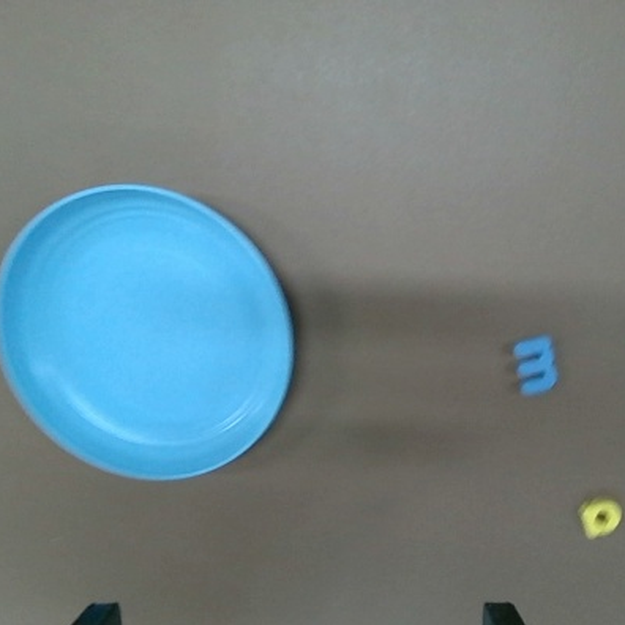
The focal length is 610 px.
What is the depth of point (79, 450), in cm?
42.6
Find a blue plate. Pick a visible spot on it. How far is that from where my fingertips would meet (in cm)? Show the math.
Where the fingertips would meet: at (304, 616), depth ≈ 16.4 cm
Blue plate: at (142, 324), depth ≈ 41.4 cm
Ahead = object depth − fingertip depth = 41.4 − 16.4 = 25.0 cm
Right of the fingertips ≈ -12.5 cm
Down from the fingertips ≈ -10.4 cm
Total distance = √(ahead² + right² + down²) = √(25.0² + (-12.5)² + (-10.4)²) = 29.8 cm
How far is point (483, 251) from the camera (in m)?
0.392
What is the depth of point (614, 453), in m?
0.430
